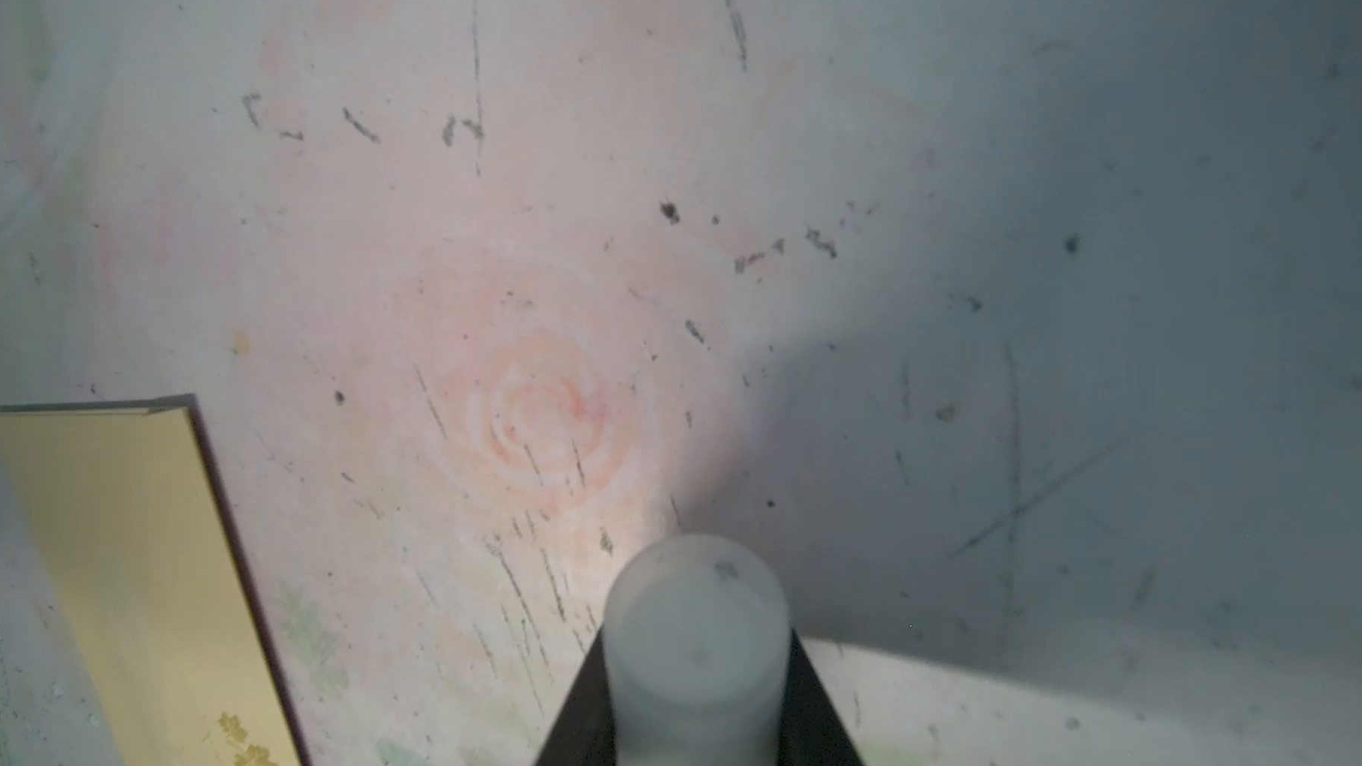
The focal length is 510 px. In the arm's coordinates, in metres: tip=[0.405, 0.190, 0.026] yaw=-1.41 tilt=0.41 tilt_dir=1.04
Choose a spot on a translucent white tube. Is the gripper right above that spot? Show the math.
Translucent white tube: pixel (670, 683)
Going straight down, the gripper lands at: (703, 602)
Offset right in the image ≈ 0.007 m (measured parallel to the ground, though from here the point appears left of the landing spot)
Offset up in the image ≈ 0.017 m (measured parallel to the ground, though from here the point appears below the landing spot)
Image right, in the arm's axes = (cos(yaw), sin(yaw)) = (cos(-1.41), sin(-1.41)) = (0.160, -0.987)
Image up, in the arm's axes = (-sin(yaw), cos(yaw)) = (0.987, 0.160)
Move = offset right × image right + offset up × image up = 0.007 × (0.160, -0.987) + 0.017 × (0.987, 0.160) = (0.018, -0.004) m
Target = tip + move = (0.405, 0.190) + (0.018, -0.004) = (0.423, 0.186) m
Length of the move = √(0.018² + (-0.004)²) = 0.018 m
Lined up (within 0.02 m)? 0.018 < 0.02, so yes
